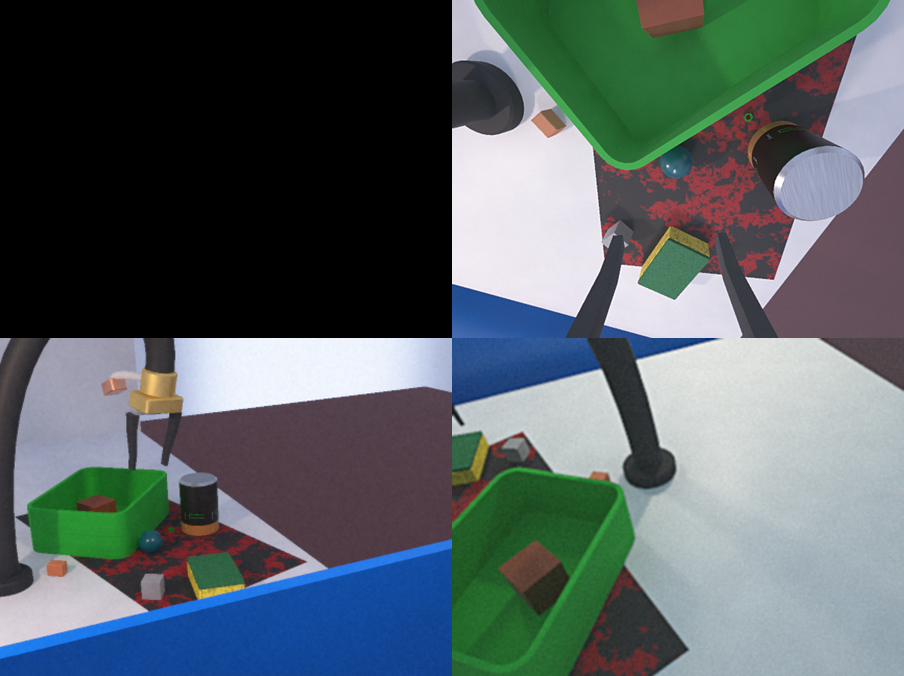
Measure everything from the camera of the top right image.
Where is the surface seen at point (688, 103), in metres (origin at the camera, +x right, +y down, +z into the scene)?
(0.013, -0.082, 0.263)

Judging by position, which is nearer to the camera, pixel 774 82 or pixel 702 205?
pixel 774 82

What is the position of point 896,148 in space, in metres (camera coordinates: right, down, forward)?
(1.113, -0.104, 1.073)

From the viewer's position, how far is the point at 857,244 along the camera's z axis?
133.1 centimetres

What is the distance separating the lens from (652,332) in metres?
0.47

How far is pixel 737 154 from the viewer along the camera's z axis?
28.9cm

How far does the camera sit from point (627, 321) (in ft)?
1.50

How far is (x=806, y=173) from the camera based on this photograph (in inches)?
6.96

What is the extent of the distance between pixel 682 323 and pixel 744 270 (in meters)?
0.19

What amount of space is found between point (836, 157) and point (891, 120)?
169 millimetres

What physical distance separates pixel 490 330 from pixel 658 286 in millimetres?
415

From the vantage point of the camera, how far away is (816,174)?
176 mm

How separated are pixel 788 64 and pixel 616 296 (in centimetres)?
47.4

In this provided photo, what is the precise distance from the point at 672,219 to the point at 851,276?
1739 mm

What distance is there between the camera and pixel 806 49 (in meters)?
0.18

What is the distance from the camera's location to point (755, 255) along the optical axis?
36.0cm

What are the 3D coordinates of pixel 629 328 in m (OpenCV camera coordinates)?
(-0.103, 0.344, 0.468)

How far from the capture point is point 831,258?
54.84 inches

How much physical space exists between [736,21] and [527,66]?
8.19 inches
